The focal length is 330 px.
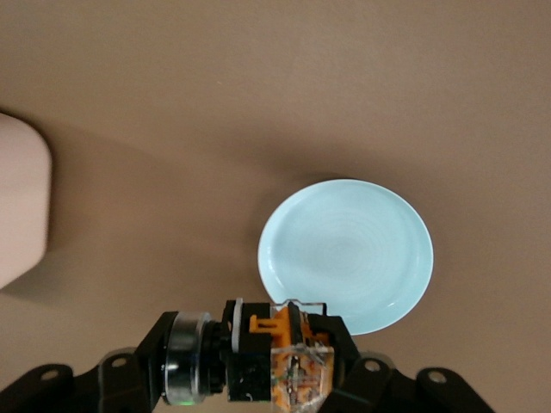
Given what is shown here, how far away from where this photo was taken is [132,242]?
1.338 feet

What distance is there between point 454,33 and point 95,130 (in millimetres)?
377

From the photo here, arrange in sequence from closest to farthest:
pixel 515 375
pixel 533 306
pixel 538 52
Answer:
pixel 538 52, pixel 533 306, pixel 515 375

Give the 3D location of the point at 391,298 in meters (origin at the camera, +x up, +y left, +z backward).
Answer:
(-0.103, -0.129, -0.377)

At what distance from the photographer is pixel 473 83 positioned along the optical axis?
30.7 centimetres

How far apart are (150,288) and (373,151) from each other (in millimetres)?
318

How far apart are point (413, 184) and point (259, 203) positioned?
16.4cm

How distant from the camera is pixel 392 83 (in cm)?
31.7

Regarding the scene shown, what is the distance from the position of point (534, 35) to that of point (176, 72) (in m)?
0.33

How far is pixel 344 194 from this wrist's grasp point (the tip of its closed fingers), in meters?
0.22

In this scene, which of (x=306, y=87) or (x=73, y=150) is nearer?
(x=306, y=87)

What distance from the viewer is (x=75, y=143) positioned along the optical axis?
0.38 m

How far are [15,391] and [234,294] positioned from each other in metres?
0.32

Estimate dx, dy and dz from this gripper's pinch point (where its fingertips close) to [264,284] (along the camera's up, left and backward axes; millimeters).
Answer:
(-27, 4, -216)

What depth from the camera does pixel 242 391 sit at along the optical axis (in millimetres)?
125

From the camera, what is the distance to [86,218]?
1.333 feet

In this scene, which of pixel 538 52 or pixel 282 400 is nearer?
pixel 282 400

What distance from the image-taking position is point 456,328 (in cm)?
38.5

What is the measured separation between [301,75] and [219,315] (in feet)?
0.99

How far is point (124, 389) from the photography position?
9.2cm

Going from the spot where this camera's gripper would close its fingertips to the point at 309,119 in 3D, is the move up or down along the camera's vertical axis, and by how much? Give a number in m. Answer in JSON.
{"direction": "up", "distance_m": 0.150}

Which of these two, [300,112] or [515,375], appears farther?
[515,375]

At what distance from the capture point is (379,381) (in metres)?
0.10

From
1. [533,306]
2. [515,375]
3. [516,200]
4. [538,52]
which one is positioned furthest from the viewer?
[515,375]

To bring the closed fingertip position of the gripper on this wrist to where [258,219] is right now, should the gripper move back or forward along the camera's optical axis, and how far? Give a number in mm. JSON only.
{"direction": "forward", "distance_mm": 213}

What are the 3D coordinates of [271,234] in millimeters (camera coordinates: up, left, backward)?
(-29, 7, -368)

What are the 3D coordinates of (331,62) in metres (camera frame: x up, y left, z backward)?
(0.140, -0.051, -0.318)
